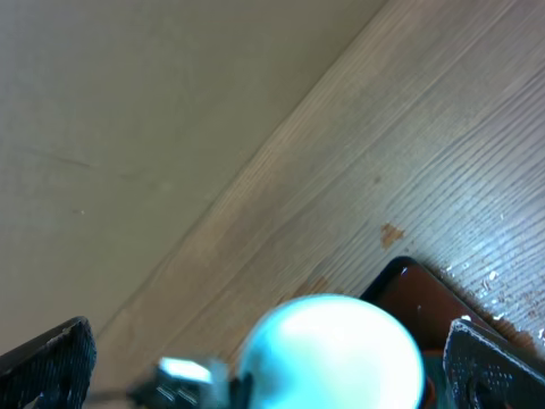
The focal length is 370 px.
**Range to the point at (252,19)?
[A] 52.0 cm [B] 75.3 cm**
A

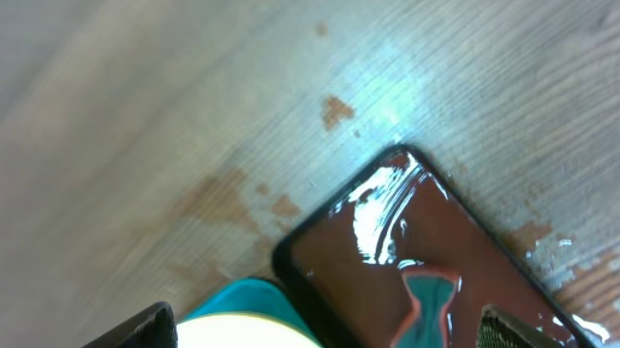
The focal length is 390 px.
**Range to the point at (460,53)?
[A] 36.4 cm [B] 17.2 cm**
A

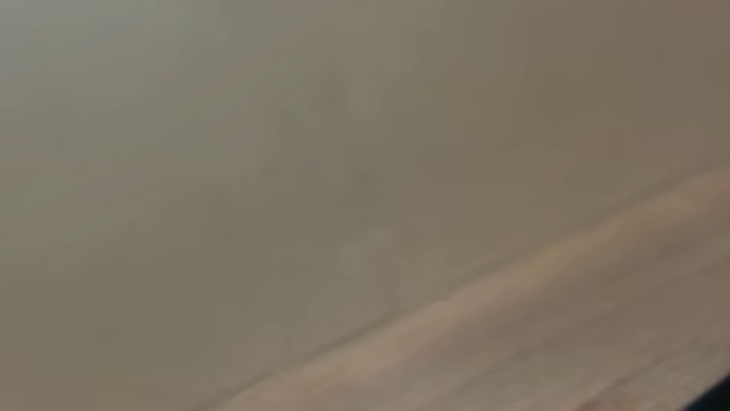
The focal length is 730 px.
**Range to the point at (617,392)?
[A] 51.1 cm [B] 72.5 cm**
B

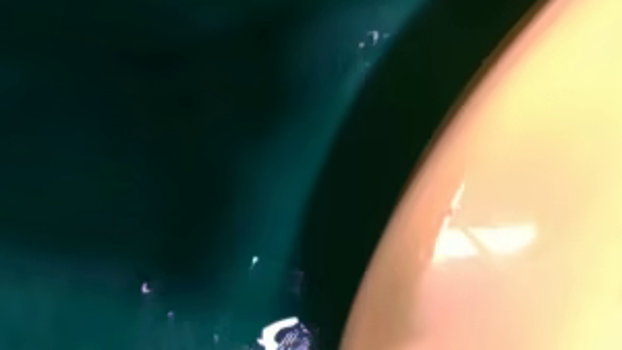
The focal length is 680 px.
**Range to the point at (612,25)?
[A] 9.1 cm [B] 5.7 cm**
A

